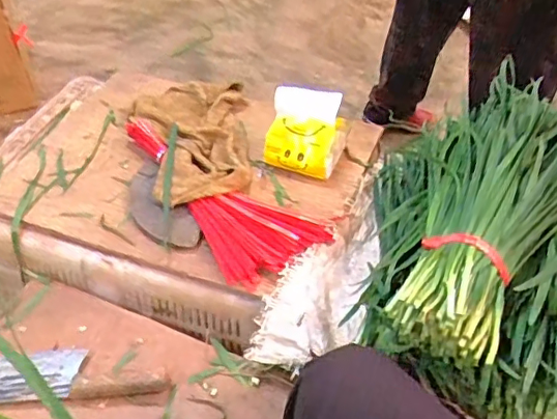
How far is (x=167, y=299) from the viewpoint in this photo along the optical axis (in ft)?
2.61

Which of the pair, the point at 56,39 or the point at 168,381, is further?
the point at 56,39

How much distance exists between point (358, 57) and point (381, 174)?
1.00 meters

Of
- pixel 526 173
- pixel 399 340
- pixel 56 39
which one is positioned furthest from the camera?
pixel 56 39

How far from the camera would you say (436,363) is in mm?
599

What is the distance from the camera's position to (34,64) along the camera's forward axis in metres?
1.74

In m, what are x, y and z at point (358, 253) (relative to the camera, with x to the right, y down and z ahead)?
(0.113, 0.062, 0.827)

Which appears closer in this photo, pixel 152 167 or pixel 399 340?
pixel 399 340

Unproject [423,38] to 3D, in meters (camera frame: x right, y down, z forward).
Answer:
(0.336, -0.394, 1.357)

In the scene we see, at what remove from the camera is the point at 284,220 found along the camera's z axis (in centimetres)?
80.3

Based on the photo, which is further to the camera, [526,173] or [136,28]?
[136,28]

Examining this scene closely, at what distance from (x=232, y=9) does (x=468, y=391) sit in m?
1.73

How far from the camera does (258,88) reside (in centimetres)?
176.4

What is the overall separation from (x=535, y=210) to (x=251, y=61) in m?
1.32

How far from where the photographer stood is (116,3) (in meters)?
1.90

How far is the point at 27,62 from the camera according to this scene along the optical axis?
68.25 inches

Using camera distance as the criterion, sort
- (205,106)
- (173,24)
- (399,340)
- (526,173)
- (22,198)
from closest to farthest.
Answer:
(399,340) < (526,173) < (22,198) < (205,106) < (173,24)

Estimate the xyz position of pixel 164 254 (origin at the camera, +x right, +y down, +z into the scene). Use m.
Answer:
(-0.153, 0.060, 0.784)

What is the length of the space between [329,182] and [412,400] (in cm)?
40.9

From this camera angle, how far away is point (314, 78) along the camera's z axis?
6.373ft

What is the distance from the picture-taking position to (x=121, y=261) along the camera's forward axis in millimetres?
797

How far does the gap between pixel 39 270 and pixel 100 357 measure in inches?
7.32

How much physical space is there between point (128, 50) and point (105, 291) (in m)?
1.07
